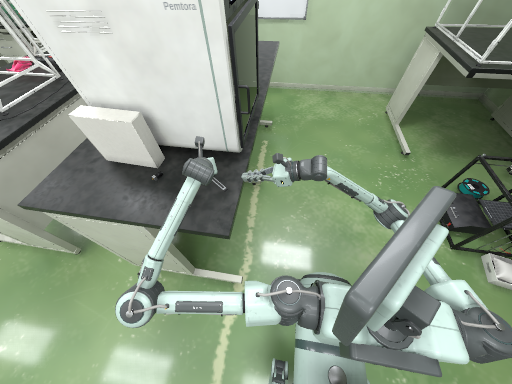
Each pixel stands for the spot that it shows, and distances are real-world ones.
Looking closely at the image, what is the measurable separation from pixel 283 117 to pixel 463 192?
201.5cm

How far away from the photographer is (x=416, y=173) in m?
2.02

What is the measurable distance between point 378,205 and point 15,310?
2323 mm

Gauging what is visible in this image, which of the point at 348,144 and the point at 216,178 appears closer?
the point at 216,178

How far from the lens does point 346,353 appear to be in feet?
1.37

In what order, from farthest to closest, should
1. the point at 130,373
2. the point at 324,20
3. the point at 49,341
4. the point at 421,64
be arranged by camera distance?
the point at 324,20
the point at 421,64
the point at 49,341
the point at 130,373

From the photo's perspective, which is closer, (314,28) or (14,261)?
(14,261)

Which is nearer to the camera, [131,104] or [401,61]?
[131,104]

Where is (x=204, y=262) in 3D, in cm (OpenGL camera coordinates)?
(-39.9, -54.6, -153.8)

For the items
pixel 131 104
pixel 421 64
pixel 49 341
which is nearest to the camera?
pixel 131 104

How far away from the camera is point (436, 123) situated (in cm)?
250.4

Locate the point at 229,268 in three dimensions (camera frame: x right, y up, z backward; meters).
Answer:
(-0.201, -0.581, -1.506)

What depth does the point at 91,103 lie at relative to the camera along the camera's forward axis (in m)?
0.80

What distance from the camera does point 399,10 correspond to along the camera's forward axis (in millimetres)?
2233

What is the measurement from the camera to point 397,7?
7.273 ft

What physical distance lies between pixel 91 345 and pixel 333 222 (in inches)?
74.80

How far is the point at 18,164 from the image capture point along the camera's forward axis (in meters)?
1.16

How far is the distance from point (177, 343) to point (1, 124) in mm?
1655

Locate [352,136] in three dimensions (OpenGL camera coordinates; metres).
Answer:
(1.163, 0.669, -2.392)

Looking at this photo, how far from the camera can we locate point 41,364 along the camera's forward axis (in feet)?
3.93

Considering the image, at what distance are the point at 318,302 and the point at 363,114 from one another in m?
2.87

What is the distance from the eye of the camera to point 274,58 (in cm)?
160.6

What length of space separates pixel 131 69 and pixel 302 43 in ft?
8.86
